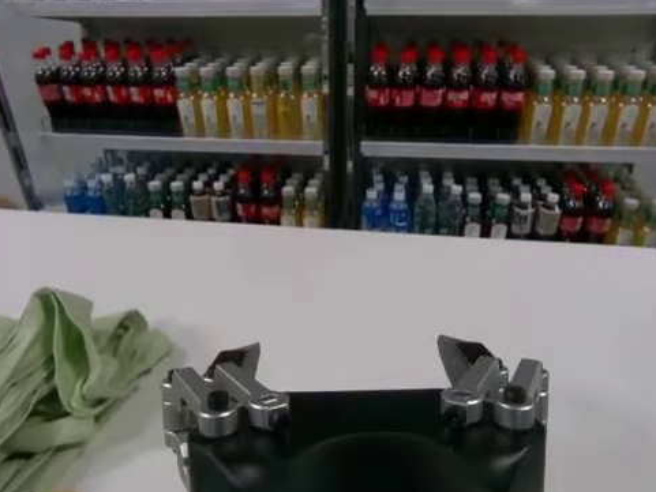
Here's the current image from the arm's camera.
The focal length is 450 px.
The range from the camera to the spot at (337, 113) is 115.7 cm.
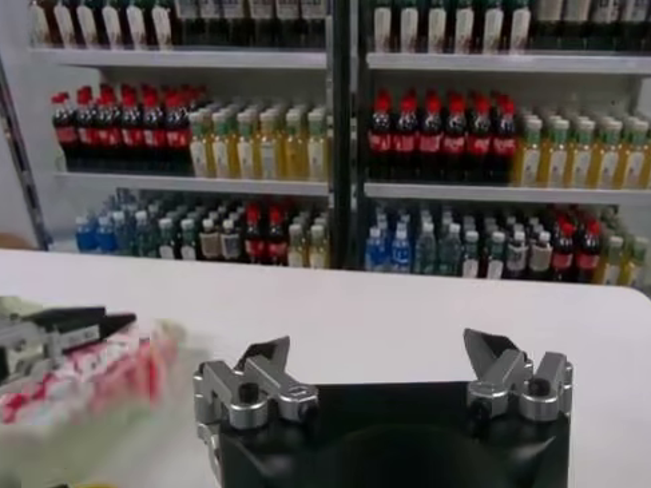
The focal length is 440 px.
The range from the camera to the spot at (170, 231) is 149.1 cm.
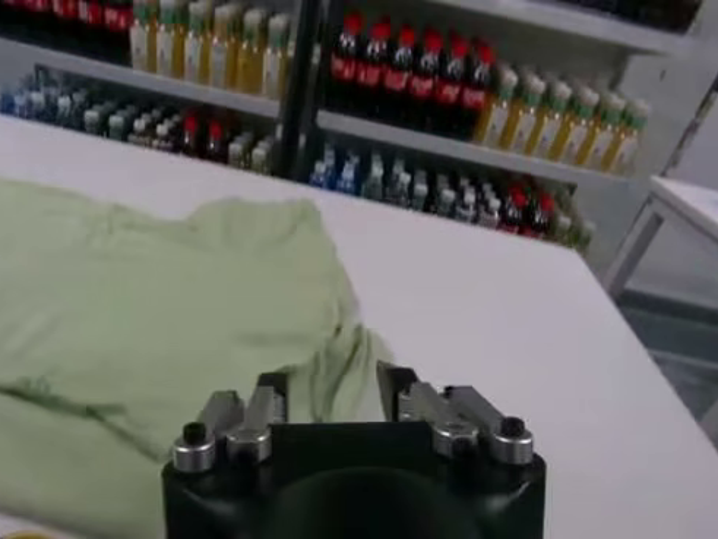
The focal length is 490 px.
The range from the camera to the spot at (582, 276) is 63.8 cm.
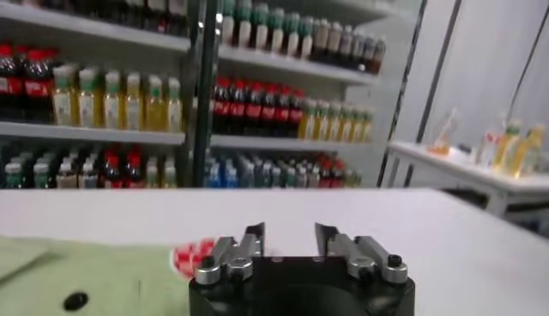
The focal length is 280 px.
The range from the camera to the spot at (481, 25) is 233.8 cm.
